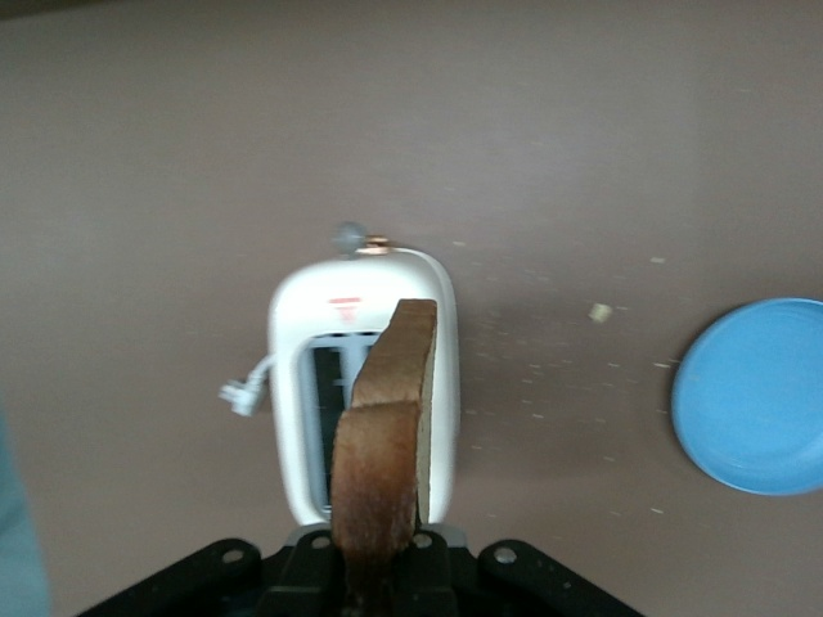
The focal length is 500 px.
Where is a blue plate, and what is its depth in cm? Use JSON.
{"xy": [747, 405], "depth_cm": 49.7}
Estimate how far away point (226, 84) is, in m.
0.487
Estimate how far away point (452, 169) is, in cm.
48.5
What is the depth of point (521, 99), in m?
0.470
